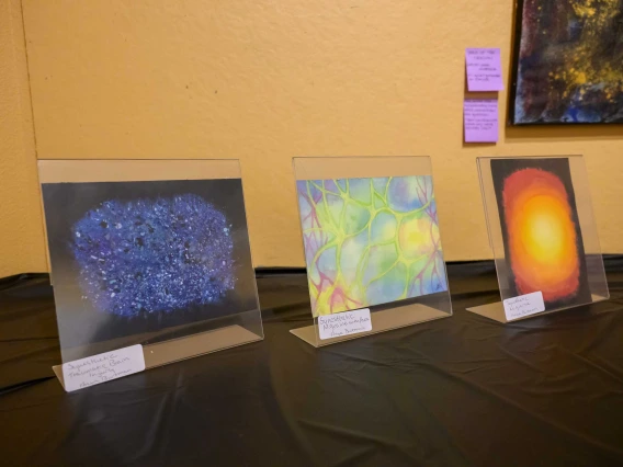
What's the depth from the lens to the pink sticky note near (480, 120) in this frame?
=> 41.7 inches
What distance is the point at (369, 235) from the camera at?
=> 32.5 inches
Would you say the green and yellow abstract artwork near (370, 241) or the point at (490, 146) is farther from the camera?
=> the point at (490, 146)
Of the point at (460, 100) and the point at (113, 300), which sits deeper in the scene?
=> the point at (460, 100)
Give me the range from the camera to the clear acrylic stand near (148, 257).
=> 28.7 inches
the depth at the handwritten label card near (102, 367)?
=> 26.7 inches
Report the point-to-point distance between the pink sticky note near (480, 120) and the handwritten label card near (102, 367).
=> 29.8 inches
